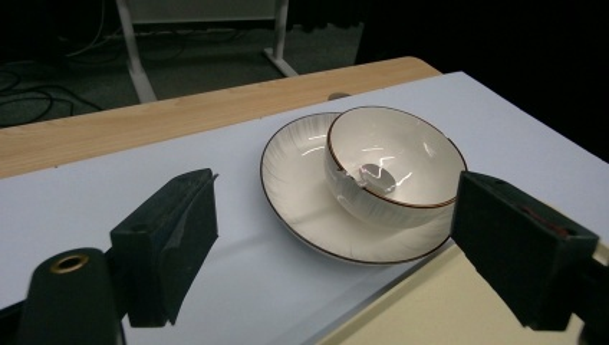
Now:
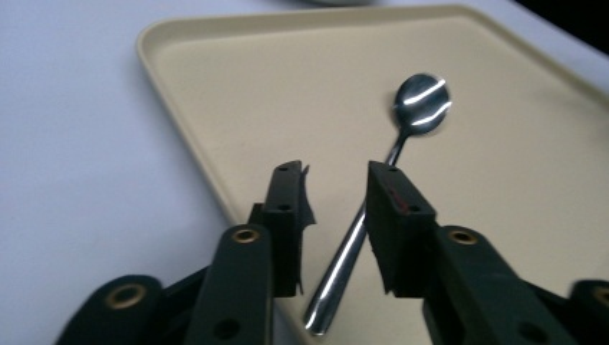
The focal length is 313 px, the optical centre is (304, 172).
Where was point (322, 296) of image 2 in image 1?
out of view
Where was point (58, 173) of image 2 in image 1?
out of view
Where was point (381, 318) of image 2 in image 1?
out of view
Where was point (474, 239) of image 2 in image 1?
on the gripper
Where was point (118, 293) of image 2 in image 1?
on the gripper
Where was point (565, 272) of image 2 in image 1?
out of view
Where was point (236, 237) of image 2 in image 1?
on the gripper
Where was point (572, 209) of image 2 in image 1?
out of view
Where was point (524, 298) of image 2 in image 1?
on the gripper
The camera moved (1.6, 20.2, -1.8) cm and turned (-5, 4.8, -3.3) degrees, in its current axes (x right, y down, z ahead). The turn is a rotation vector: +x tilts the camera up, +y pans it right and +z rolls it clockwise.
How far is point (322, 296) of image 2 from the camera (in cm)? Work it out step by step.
Same point in image 1: out of view, so can't triangulate
Depth: about 12.2 cm
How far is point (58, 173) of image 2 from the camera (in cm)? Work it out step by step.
Same point in image 1: out of view, so can't triangulate
Depth: about 12.7 cm
